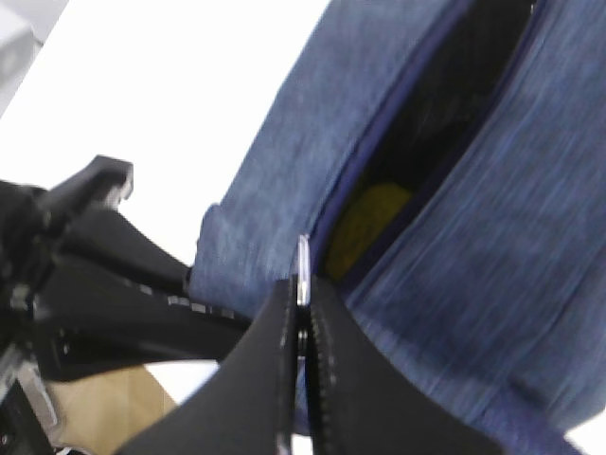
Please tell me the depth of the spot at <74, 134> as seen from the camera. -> 23 inches
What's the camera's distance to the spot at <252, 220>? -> 6 inches
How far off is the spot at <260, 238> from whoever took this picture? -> 6 inches
